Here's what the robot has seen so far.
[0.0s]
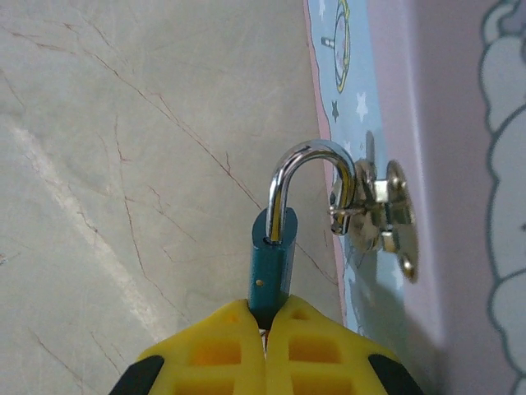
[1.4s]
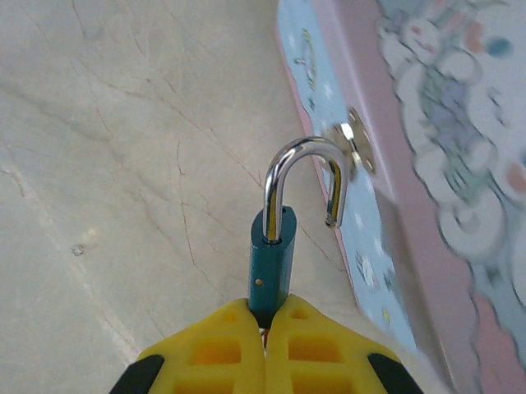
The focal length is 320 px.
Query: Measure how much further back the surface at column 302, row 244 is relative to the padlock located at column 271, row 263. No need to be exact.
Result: 85 millimetres
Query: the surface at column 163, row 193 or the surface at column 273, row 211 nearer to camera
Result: the surface at column 273, row 211
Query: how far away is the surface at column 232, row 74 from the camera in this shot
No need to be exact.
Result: 165 millimetres
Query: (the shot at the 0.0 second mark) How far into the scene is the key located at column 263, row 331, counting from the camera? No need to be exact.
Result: 78 millimetres
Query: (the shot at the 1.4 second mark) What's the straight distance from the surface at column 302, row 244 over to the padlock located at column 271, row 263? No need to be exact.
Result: 87 millimetres
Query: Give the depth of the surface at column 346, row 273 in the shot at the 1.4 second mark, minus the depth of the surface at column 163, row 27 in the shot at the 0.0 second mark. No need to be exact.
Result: 51 millimetres
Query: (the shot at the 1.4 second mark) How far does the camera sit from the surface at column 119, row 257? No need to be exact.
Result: 157 millimetres
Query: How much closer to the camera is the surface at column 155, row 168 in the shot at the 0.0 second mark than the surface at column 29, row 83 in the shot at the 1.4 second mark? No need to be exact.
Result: 37 millimetres
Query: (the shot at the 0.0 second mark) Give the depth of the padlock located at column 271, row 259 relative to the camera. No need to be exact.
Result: 79 millimetres
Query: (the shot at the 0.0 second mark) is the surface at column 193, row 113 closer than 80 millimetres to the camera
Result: no
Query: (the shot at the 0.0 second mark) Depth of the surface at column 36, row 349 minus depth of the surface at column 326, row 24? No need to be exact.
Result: 32 millimetres
